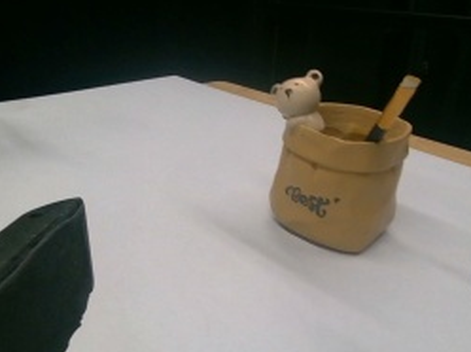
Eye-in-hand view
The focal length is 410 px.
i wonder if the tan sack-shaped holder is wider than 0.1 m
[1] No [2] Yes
1
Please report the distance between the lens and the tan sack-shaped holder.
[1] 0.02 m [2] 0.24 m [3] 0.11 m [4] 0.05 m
2
